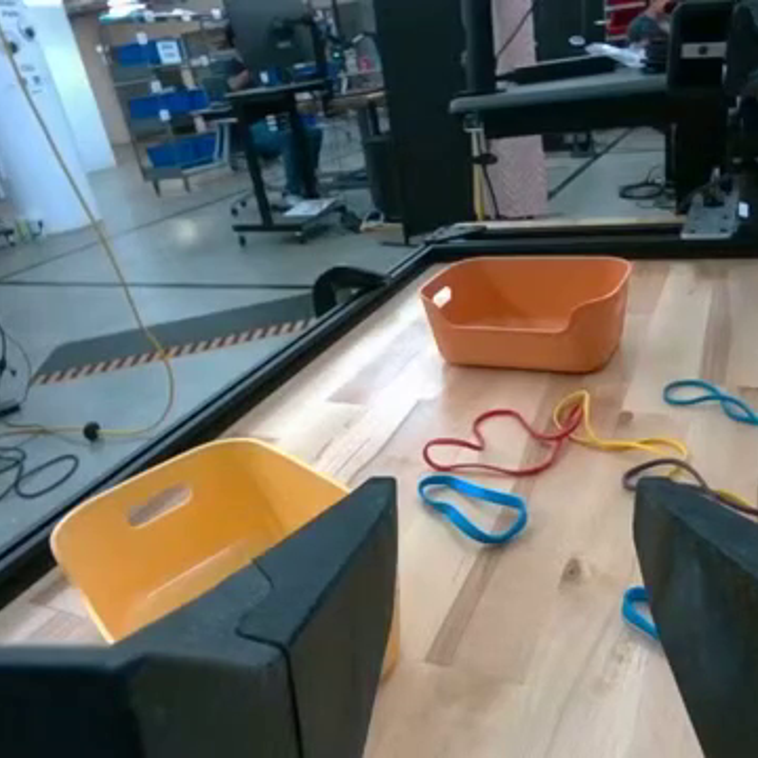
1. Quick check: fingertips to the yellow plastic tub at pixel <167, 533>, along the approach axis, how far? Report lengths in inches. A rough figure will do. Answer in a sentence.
Projected onto the approach axis, the distance from the fingertips to the yellow plastic tub at pixel <167, 533> comes to 8 inches.
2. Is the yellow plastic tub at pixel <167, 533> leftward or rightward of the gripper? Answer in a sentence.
To grasp the yellow plastic tub at pixel <167, 533>, the jaws have to slide left.
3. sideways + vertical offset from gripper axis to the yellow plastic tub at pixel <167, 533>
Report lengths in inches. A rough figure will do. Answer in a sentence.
To line the gripper up with the yellow plastic tub at pixel <167, 533> in its own frame, it should move 6 inches to the left and 5 inches down.
